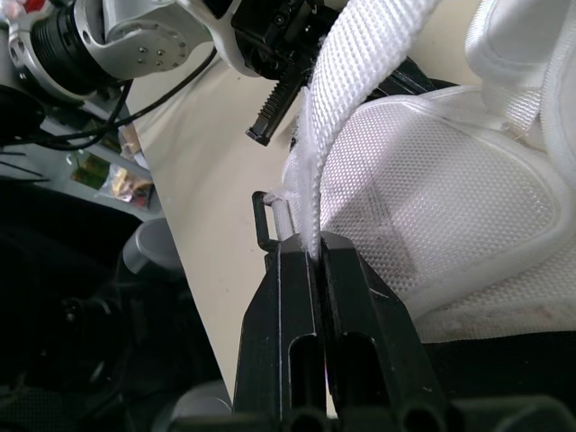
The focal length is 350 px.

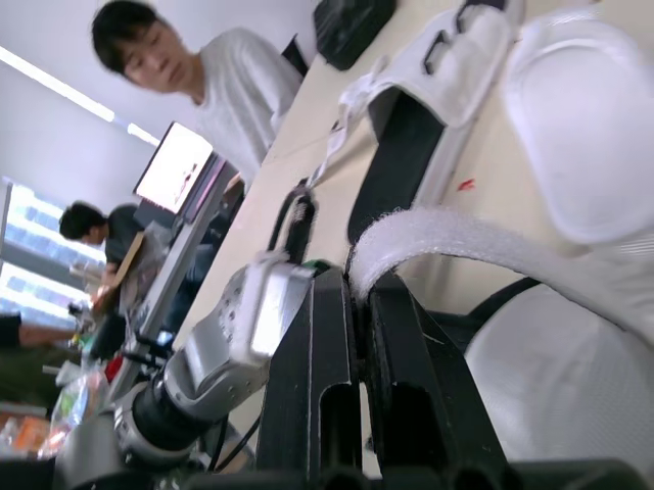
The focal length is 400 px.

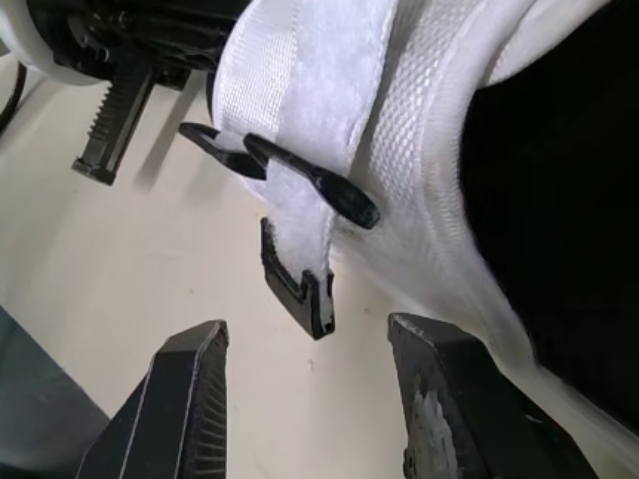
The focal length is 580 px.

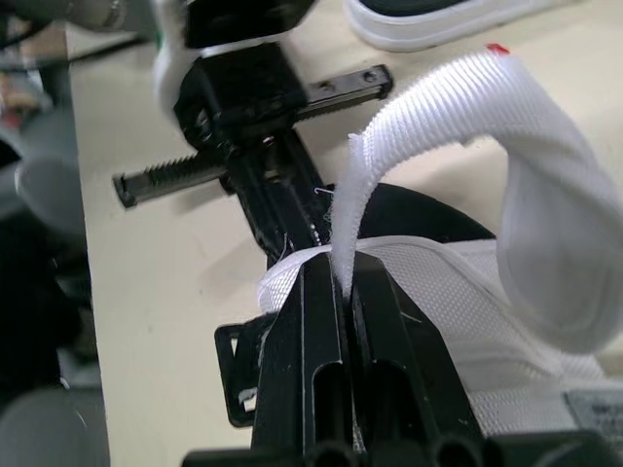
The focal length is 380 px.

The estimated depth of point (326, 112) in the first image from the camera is 70 millimetres.
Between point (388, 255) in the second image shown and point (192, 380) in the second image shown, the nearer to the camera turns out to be point (388, 255) in the second image shown.
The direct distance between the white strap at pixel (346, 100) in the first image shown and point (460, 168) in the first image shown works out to 52 millimetres.
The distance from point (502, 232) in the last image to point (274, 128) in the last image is 89 millimetres.
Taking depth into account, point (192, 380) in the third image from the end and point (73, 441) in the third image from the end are 133 millimetres apart.
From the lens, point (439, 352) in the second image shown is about 67 millimetres away.
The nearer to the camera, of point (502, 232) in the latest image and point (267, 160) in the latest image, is point (502, 232) in the latest image.
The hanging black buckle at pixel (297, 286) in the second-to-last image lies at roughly 98 millimetres from the camera.
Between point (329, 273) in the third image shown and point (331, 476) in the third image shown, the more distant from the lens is point (331, 476) in the third image shown.
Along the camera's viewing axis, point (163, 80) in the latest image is 144 millimetres out.
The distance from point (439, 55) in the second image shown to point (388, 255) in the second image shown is 289 millimetres.
